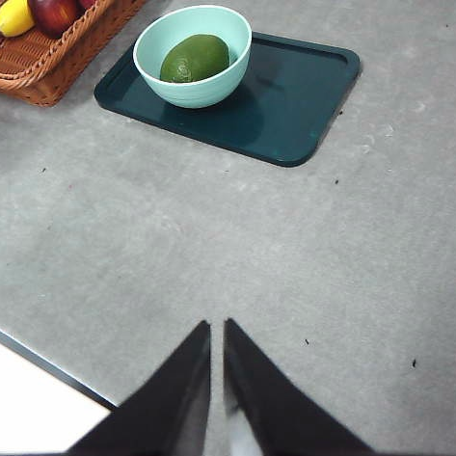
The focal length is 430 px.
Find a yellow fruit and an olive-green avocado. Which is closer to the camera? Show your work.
Yellow fruit: pixel (13, 16), depth ≈ 55.0 cm
Olive-green avocado: pixel (194, 58), depth ≈ 43.2 cm
Comparison: 43.2 < 55.0
Answer: olive-green avocado
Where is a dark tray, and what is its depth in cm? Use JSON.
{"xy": [284, 106], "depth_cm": 45.1}
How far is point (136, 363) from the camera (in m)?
0.341
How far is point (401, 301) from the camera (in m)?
0.332
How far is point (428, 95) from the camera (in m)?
0.431
